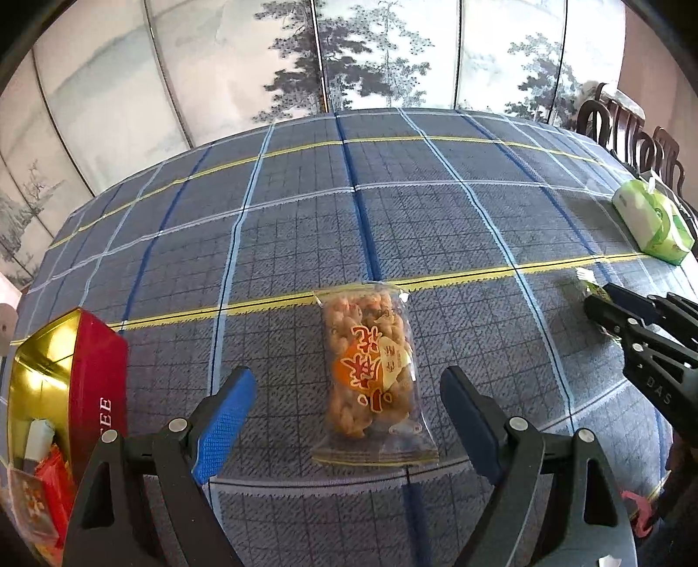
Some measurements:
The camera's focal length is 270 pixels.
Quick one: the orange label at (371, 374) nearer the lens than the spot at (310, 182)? Yes
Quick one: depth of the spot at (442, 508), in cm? About 9.1 centimetres
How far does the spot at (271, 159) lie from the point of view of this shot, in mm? About 276 millimetres
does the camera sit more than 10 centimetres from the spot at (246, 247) Yes
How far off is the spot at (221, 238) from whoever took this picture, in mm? About 204 millimetres
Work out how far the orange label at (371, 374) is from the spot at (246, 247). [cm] About 13.9 centimetres
